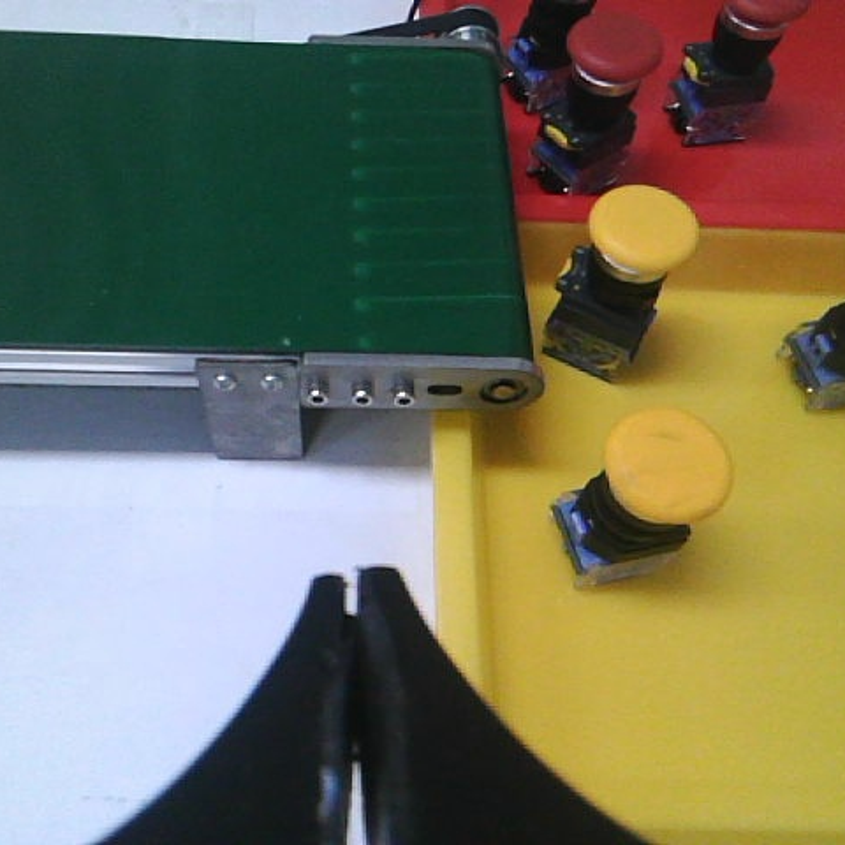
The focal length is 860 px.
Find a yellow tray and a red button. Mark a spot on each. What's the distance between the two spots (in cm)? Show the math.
Yellow tray: at (727, 696), depth ≈ 29.8 cm
Red button: at (613, 44), depth ≈ 34.7 cm
Offset in the image plane ≈ 24.3 cm
Depth offset = 34.7 - 29.8 = 4.9 cm
Straight-line distance = √(offset in the image plane² + depth offset²) = √(24.3² + 4.9²) = 24.8 cm
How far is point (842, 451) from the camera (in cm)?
34.6
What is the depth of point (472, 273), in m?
0.300
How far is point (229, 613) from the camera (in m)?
0.308
